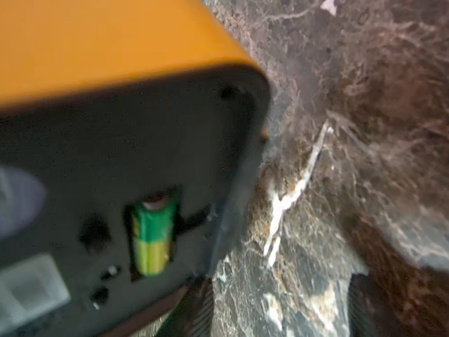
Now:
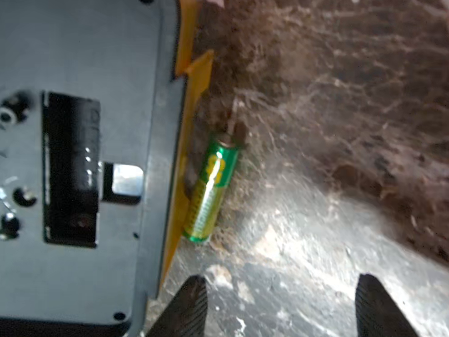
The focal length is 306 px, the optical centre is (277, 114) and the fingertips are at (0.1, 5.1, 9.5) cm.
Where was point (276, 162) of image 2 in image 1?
[353, 213]
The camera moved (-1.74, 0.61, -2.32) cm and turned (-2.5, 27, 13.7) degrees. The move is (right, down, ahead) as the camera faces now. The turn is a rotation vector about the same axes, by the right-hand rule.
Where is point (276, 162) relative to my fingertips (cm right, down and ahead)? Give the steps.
Match in image 1: (353, 213)
Lens distortion: small
Corrected for the turn = (353, 213) rotated by (2.5, -27, -13.7) degrees = (227, 194)
Parallax in x = 227 - 276 = -49 px
Pixels from centre = 227 - 277 = -50 px
Depth = (focal length * move right - pixels from centre * move ahead) / parallax = (306 * (-1.74) - (-50) * (-2.32)) / (-49) = (-532.44 - 116) / (-49) = -648.44 / (-49) = 13.2 cm
Right of the camera ~ -0.1 cm
Down from the camera ~ 1.9 cm
Offset = (right, down, depth) - fingertips = (-0.1, 1.9, 13.2) - (0.1, 5.1, 9.5) = (-0.2, -3.2, 3.7) cm
Would the fingertips close on that exact spot? no
